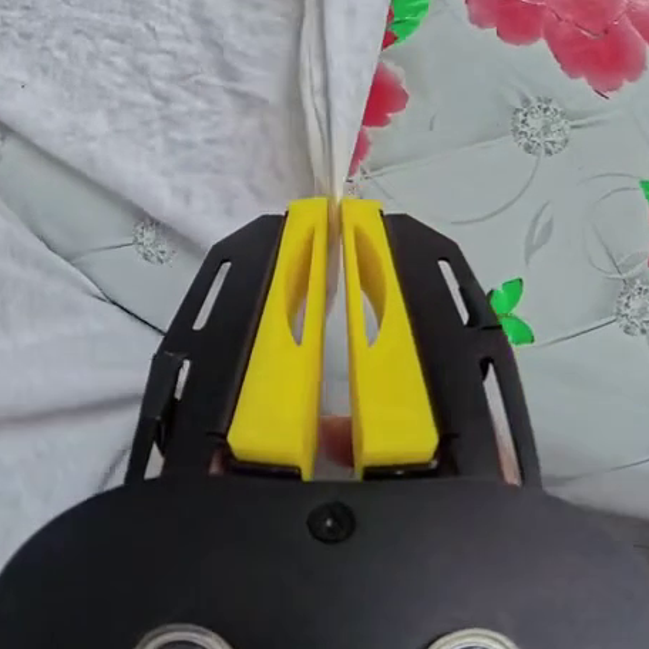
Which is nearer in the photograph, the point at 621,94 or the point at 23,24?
the point at 621,94

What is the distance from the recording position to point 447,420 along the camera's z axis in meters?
0.069

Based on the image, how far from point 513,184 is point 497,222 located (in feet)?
0.075

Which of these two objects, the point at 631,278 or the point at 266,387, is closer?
the point at 266,387

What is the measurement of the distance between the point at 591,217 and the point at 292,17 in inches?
8.33

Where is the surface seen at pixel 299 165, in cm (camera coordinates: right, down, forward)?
(-1.4, -8.9, 21.4)

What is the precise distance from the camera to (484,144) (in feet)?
0.630

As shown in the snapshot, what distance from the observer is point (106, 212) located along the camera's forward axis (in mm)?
245

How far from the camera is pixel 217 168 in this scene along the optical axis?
222 millimetres

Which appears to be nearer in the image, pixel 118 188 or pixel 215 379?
pixel 215 379

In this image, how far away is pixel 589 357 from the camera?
0.213 m

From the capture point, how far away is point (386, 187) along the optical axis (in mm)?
209

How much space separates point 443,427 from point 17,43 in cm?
40.7

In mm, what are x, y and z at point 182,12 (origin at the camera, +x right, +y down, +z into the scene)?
(-95, -199, 197)

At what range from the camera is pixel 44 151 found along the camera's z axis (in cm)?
24.2

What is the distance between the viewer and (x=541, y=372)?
22.1 centimetres

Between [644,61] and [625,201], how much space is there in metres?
0.086

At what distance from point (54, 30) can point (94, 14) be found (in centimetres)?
4.5

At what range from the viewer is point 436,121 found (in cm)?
19.3

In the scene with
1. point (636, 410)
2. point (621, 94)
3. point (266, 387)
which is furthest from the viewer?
point (636, 410)

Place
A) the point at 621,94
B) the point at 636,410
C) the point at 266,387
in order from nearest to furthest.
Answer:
1. the point at 266,387
2. the point at 621,94
3. the point at 636,410

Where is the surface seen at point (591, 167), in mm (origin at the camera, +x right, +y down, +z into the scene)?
(151, -78, 183)

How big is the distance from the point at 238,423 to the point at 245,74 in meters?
0.214
